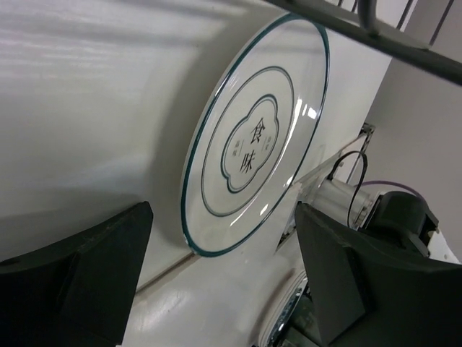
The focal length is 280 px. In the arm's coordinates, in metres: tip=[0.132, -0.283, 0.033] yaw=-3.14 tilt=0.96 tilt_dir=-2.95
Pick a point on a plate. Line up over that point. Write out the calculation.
Plate: pixel (257, 126)
Where the gripper would land: (185, 190)
Offset right in the picture ≈ 0.082 m
Offset up in the picture ≈ -0.001 m
Picture right, in the arm's axes = (cos(yaw), sin(yaw)) = (cos(-3.14), sin(-3.14)) = (-1.000, -0.002)
Picture up, in the arm's axes = (-sin(yaw), cos(yaw)) = (0.002, -1.000)
Move = offset right × picture right + offset up × picture up = 0.082 × (-1.000, -0.002) + (-0.001) × (0.002, -1.000) = (-0.082, 0.001) m
Goal = tip + move = (0.132, -0.283) + (-0.082, 0.001) = (0.050, -0.282) m
Distance to move = √((-0.082)² + 0.001²) = 0.082 m
Lined up already (within 0.02 m)? 0.082 ≥ 0.02, so no
